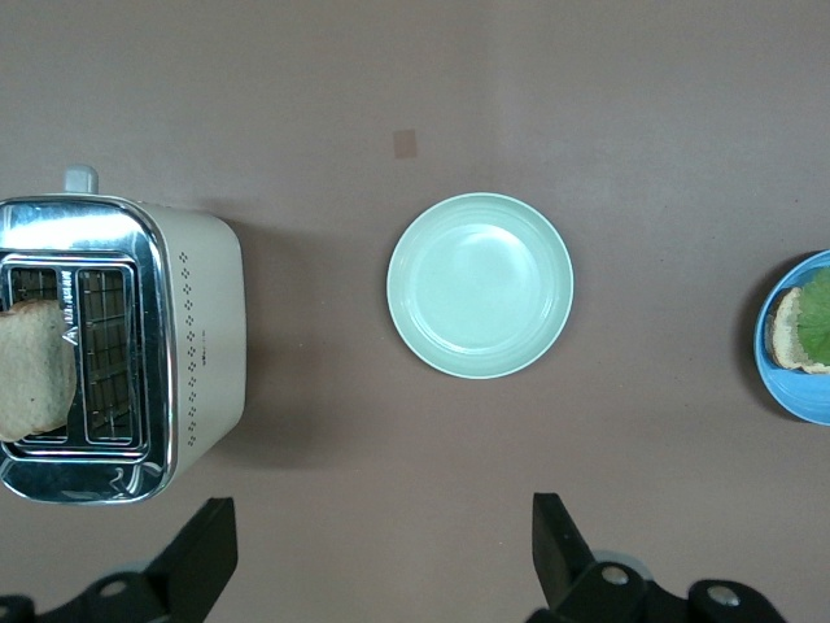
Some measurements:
Prompt: To push the toaster off the farther of the photo's left and right edges, which side of it do I poke, right or left?
Response: left

Prompt: If a divider is placed between the lettuce and the toaster, on which side of it in the image does the lettuce end up, left or right?
Response: right

Prompt: If the camera pans right, does the lettuce leave the frame earlier or later than whatever is at the centre right now?
Response: later

